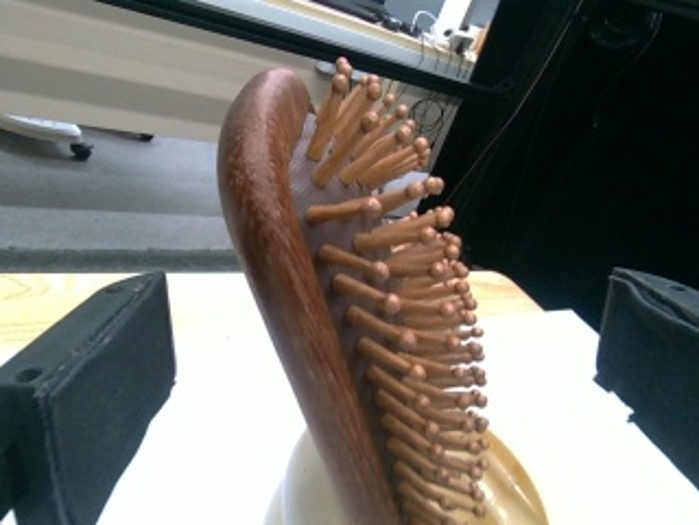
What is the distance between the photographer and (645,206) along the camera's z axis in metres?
1.206

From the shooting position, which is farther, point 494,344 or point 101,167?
point 101,167

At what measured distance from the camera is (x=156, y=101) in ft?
4.007

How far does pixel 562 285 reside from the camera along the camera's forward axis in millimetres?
1411

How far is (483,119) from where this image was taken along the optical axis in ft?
4.299

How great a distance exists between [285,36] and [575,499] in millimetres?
910

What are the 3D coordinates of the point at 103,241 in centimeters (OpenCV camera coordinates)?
(-70.7, -6.0, 134.0)

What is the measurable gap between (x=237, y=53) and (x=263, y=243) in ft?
4.245

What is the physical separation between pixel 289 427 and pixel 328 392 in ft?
0.701

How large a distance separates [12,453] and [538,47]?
1398 millimetres

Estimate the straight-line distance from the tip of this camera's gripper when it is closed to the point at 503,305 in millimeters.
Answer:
427

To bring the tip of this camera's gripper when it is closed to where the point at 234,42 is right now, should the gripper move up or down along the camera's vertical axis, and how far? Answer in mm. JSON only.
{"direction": "up", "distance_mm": 567}

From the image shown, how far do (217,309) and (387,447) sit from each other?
28.7cm

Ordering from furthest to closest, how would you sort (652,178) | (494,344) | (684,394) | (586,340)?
(652,178), (586,340), (494,344), (684,394)

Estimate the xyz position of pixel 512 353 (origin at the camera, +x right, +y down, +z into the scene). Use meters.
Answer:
(0.145, 0.081, 0.428)

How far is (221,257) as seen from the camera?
1471 mm

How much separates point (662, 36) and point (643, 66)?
0.242 ft

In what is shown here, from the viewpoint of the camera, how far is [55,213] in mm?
1368

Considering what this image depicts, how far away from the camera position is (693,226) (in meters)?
1.110

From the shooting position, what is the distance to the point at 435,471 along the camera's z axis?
0.084 meters

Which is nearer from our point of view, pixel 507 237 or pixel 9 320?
pixel 9 320

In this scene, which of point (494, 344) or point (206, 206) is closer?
point (494, 344)

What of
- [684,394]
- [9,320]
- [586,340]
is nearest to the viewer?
[684,394]

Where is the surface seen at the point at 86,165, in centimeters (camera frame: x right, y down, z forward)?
(-92.4, -34.1, 163.2)

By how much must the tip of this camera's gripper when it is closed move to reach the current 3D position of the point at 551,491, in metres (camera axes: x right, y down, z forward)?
(0.125, 0.141, 0.196)

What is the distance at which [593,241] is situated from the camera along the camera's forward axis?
1327 mm

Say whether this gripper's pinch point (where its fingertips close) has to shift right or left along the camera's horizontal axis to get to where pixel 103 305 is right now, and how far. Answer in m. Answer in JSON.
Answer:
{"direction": "left", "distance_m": 0.047}
